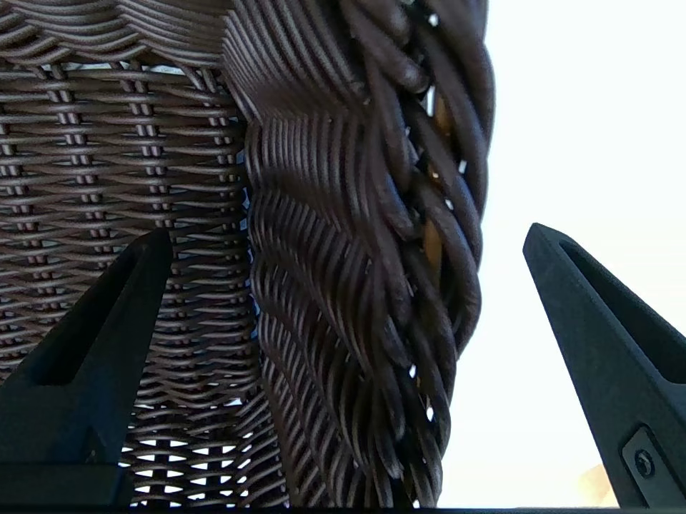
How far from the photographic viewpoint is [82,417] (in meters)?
0.071

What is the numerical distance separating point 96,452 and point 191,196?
8.6 cm

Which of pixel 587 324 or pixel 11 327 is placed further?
pixel 11 327

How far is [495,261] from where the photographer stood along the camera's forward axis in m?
0.212

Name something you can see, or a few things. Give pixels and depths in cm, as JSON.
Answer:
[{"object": "woven wall", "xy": [25, 142], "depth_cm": 13.0}]

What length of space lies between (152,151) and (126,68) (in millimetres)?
24

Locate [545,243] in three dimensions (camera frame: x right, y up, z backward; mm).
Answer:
(50, 3, -119)

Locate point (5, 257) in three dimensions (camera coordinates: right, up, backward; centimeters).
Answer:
(-10.9, 0.0, -14.0)

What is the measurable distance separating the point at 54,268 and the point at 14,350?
0.113ft

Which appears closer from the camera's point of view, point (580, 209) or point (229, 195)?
point (229, 195)

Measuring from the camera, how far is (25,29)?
117mm

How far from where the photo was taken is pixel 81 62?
4.96 inches

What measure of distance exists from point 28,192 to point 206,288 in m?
0.062

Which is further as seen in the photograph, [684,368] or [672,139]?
[672,139]

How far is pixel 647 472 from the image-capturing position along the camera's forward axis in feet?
0.275

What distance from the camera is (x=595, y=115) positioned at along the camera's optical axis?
7.72 inches

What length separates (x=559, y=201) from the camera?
20.7 centimetres

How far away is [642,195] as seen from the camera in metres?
0.215
